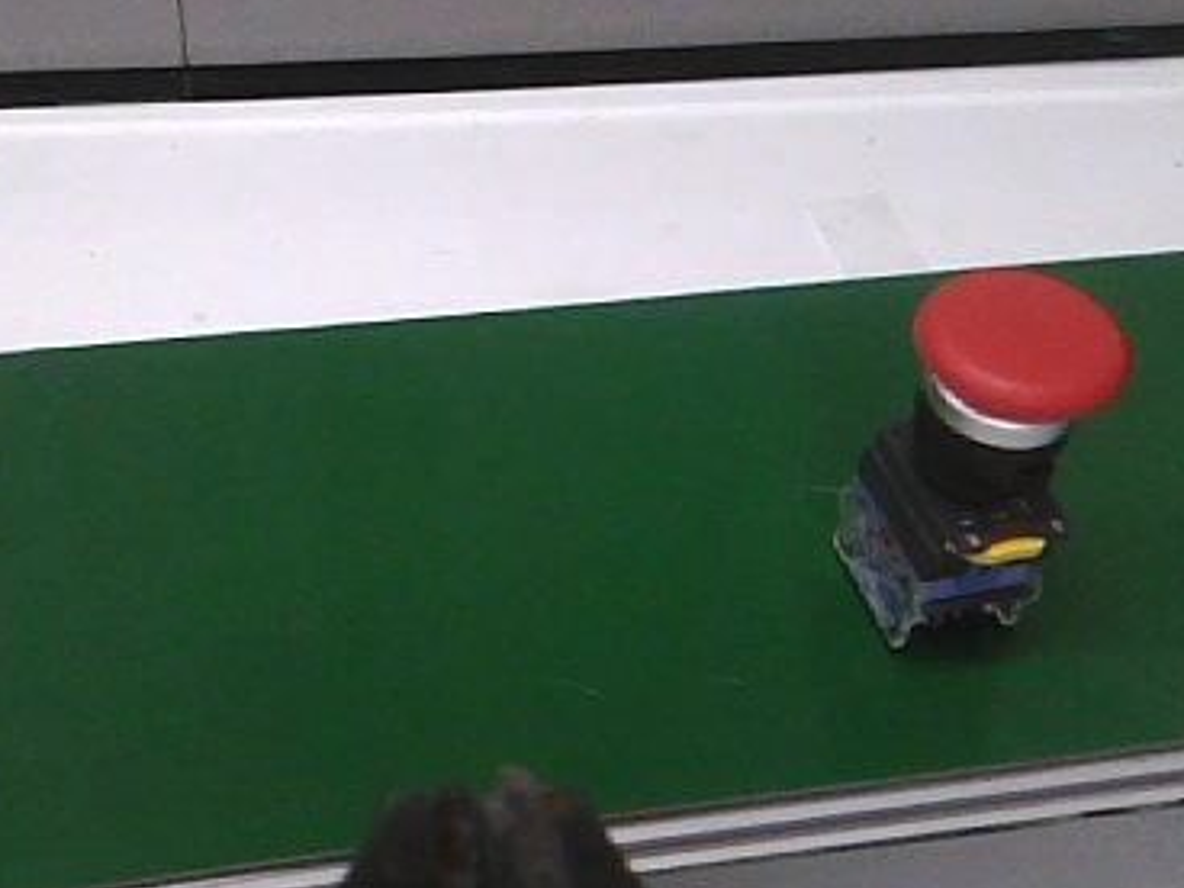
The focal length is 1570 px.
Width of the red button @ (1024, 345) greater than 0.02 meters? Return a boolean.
true

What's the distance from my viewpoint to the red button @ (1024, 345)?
around 285 millimeters

